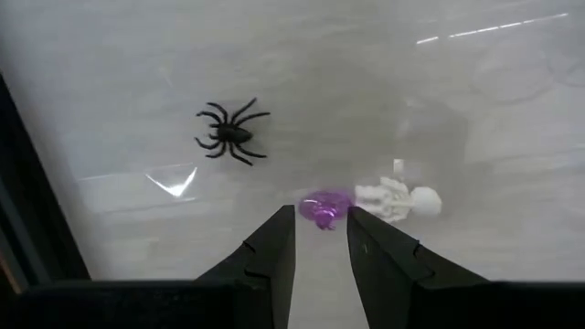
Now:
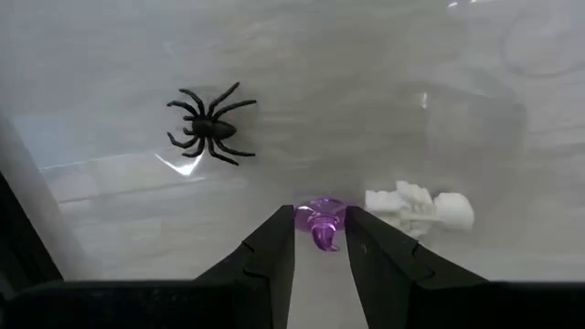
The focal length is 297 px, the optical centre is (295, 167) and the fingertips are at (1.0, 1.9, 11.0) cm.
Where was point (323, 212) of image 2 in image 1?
[323, 202]
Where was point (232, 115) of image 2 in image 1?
[249, 124]
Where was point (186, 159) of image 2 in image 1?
[208, 160]
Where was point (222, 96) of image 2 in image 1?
[242, 108]
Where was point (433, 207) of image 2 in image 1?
[410, 197]
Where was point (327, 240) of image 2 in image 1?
[326, 223]
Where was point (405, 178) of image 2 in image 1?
[386, 175]
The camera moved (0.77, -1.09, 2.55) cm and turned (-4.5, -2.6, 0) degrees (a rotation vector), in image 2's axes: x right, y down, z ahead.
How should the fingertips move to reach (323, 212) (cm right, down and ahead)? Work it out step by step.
Same point in image 1: (323, 202)
Lens distortion: small
Without the rotation = (323, 202) rotated by (4.5, 2.6, 0) degrees = (336, 179)
Disparity in y = 179 - 212 = -33 px
Pixels from centre = 179 - 167 = 12 px
Depth = (focal length * move down - pixels from centre * move ahead) / disparity = (297 * (-1.09) - 12 * 2.55) / (-33) = (-323.73 - 30.6) / (-33) = -354.33 / (-33) = 10.7 cm
Right of the camera = (x - centre x) * depth / focal length = (323 - 295) * 10.7 / 297 = 1.0 cm
Down from the camera = (y - centre y) * depth / focal length = (212 - 167) * 10.7 / 297 = 1.6 cm
Offset = (right, down, depth) - fingertips = (1.0, 1.6, 10.7) - (1.0, 1.9, 11.0) = (0.0, -0.3, -0.3) cm
Between the fingers? yes
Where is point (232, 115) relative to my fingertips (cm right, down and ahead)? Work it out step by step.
Same point in image 1: (249, 124)
Lens distortion: small
Without the rotation = (249, 124) rotated by (4.5, 2.6, 0) degrees = (262, 100)
Disparity in x = 262 - 232 = 30 px
Pixels from centre = 262 - 295 = -33 px
Depth = (focal length * move right - pixels from centre * move ahead) / disparity = (297 * 0.77 - (-33) * 2.55) / 30 = (228.69 - (-84.15)) / 30 = 312.84 / 30 = 10.4 cm
Right of the camera = (x - centre x) * depth / focal length = (232 - 295) * 10.4 / 297 = -2.2 cm
Down from the camera = (y - centre y) * depth / focal length = (115 - 167) * 10.4 / 297 = -1.8 cm
Offset = (right, down, depth) - fingertips = (-2.2, -1.8, 10.4) - (1.0, 1.9, 11.0) = (-3.2, -3.7, -0.6) cm
Between the fingers? no
